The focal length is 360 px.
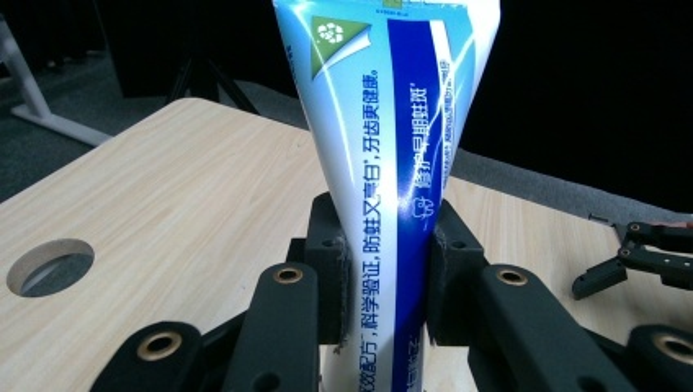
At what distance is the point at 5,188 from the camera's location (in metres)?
1.14

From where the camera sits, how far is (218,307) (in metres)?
0.24

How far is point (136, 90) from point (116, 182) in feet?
4.14

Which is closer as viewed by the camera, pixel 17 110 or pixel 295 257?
pixel 295 257

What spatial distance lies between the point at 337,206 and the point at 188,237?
233 mm

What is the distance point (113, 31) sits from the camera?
3.925 feet

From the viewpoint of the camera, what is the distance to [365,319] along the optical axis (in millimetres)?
83

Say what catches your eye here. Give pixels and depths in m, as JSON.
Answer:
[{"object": "toothpaste tube", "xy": [384, 139], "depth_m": 0.081}]

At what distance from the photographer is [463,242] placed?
0.08 m

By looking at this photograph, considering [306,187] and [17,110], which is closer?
[306,187]

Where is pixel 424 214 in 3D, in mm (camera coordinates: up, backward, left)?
(-4, -83, -18)

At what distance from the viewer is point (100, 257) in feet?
0.84

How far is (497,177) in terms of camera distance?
148.3 cm

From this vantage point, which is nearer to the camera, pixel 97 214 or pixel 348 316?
pixel 348 316

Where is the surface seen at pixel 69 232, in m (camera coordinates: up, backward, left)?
(-0.028, -0.270, 0.213)

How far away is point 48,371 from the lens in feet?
0.65

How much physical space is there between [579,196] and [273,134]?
4.873 feet

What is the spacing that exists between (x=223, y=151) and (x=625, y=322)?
386 millimetres
